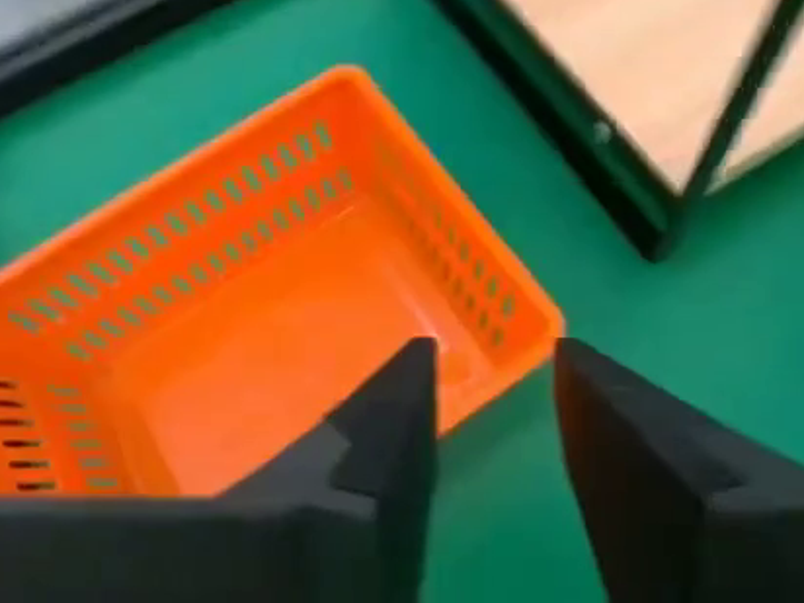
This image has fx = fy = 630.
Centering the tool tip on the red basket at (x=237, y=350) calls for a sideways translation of 83 millimeters left.
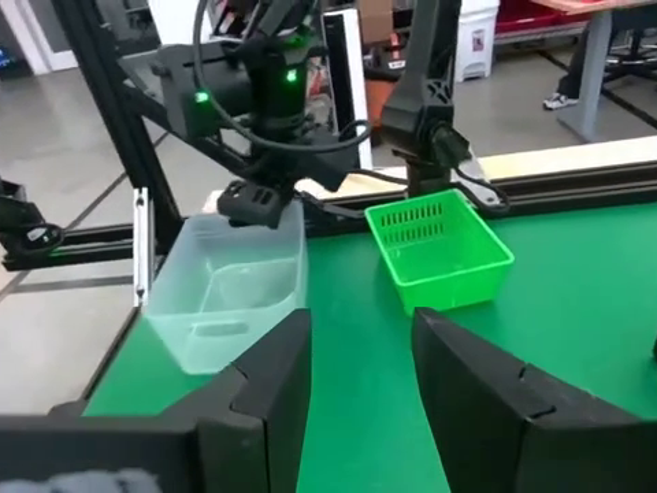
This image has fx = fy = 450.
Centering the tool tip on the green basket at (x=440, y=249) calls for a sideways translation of 132 millimeters right.
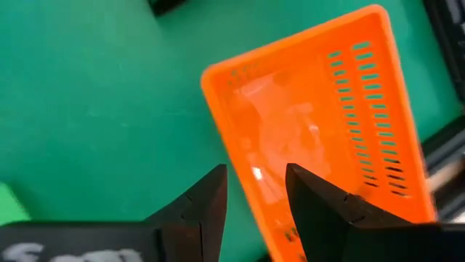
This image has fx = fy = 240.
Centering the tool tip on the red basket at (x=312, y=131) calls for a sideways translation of 54 millimeters right.
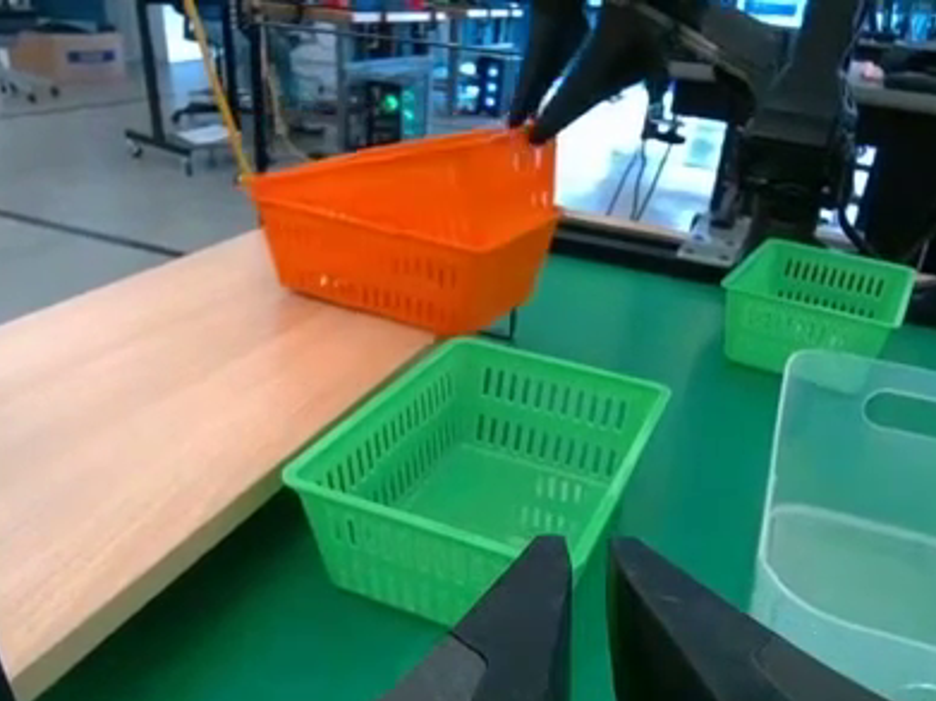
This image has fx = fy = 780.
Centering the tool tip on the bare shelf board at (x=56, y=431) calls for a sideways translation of 186 millimeters left.
